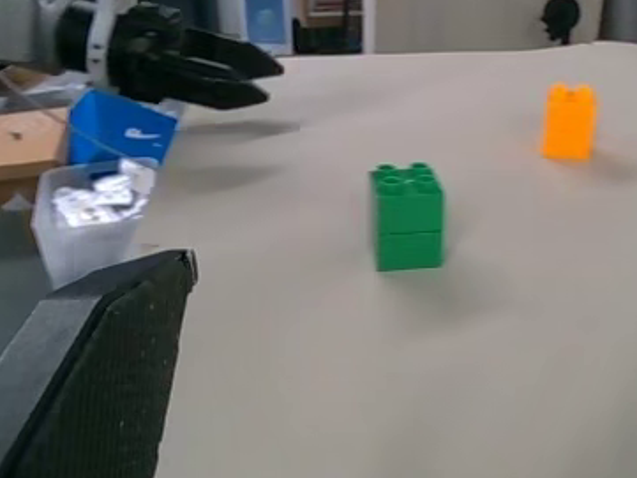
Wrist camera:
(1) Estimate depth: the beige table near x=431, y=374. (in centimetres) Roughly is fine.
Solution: I'd estimate 25 cm.
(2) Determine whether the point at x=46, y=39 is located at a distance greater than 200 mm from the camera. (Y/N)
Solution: Y.
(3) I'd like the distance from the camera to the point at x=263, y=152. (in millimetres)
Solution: The point at x=263, y=152 sits about 456 mm away.
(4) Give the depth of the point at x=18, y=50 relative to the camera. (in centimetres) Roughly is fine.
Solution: The point at x=18, y=50 sits about 46 cm away.
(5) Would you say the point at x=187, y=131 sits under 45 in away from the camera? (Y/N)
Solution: Y.
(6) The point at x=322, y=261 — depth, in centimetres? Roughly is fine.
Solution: Its depth is about 33 cm.
